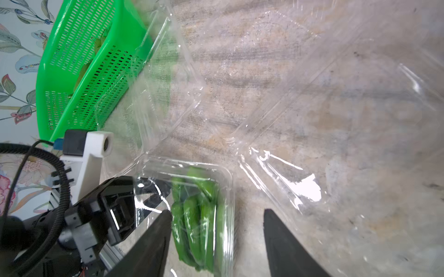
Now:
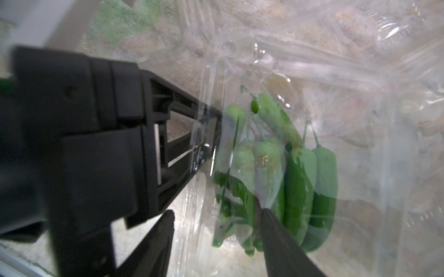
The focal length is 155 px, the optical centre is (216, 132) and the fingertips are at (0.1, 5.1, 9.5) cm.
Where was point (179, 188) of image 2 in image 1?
[132, 229]
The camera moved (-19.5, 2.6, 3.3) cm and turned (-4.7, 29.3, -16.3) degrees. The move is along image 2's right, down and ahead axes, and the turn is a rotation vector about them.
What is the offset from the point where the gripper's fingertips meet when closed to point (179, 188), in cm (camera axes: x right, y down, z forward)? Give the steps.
Same point in image 1: (132, 229)
Lens distortion: small
Without the rotation = (132, 229) rotated by (4.7, -29.3, 16.3) degrees = (-66, 213)
Shift in x = -66 - 179 = -245 px
Pixels from centre = -66 - 216 = -282 px
Depth = (focal length * move right - pixels from centre * move ahead) / shift = (155 * (-19.5) - (-282) * 3.3) / (-245) = (-3022.5 - (-930.6)) / (-245) = -2091.9 / (-245) = 8.5 cm
Right of the camera ~ -2.1 cm
Down from the camera ~ 2.9 cm
From the fingertips = (right, down, depth) - fingertips = (-2.1, 2.9, 8.5) - (0.1, 5.1, 9.5) = (-2.2, -2.2, -1.0) cm
Between the fingers? no
